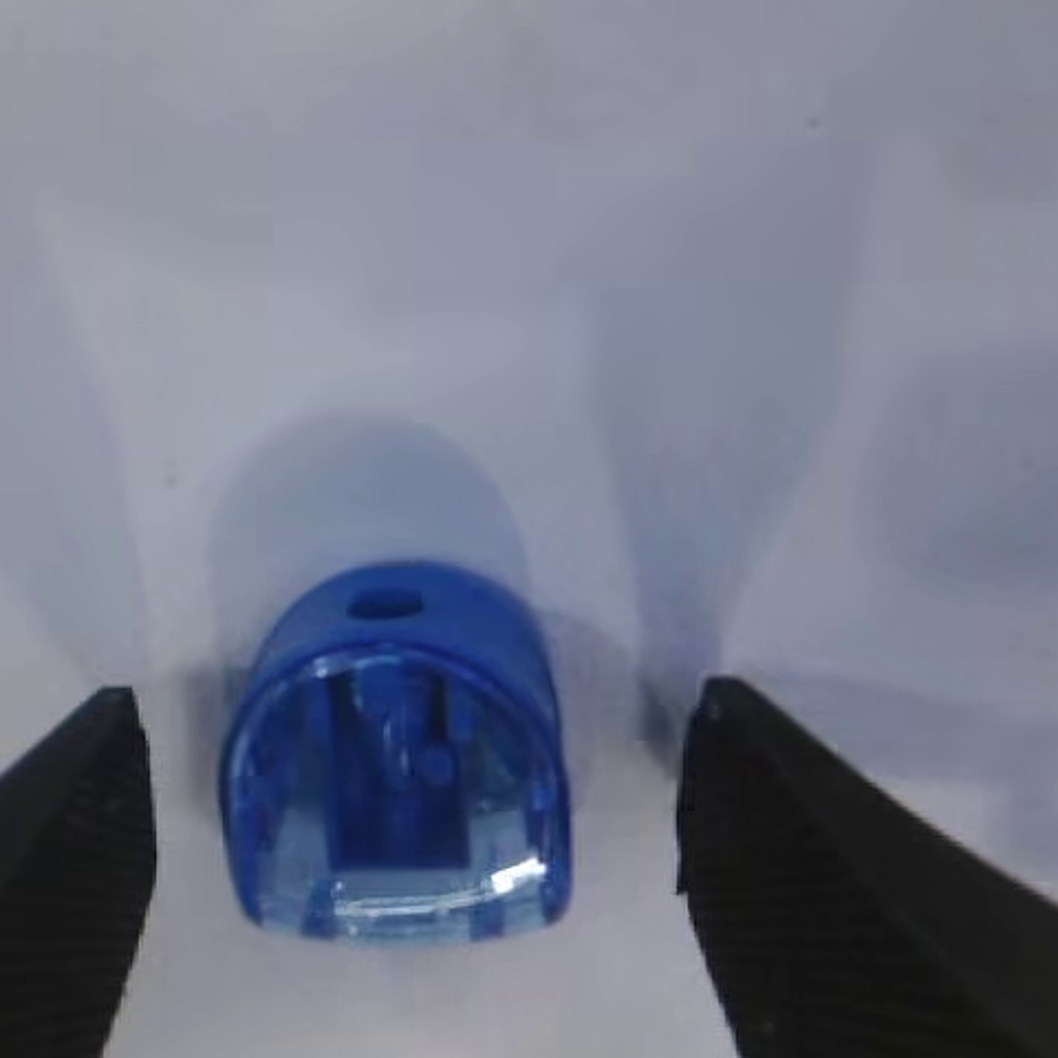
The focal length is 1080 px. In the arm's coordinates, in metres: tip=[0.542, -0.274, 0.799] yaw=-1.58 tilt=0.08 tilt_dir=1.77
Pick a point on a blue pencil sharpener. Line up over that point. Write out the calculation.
Blue pencil sharpener: pixel (393, 776)
Spot straight below the gripper: (408, 713)
Gap right in the picture ≈ 0.000 m
Gap up in the picture ≈ 0.000 m
Picture right, in the arm's axes = (cos(yaw), sin(yaw)) = (cos(-1.58), sin(-1.58)) = (-0.009, -1.000)
Picture up, in the arm's axes = (-sin(yaw), cos(yaw)) = (1.000, -0.009)
Move = gap right * picture right + gap up * picture up = 0.000 * (-0.009, -1.000) + 0.000 * (1.000, -0.009) = (0.000, 0.000) m
Goal = tip + move = (0.542, -0.274) + (0.000, 0.000) = (0.542, -0.274) m
Length of the move = sqrt(0.000^2 + 0.000^2) = 0.000 m
Lined up to begin with (within 0.02 m)? 0.000 < 0.02, so yes
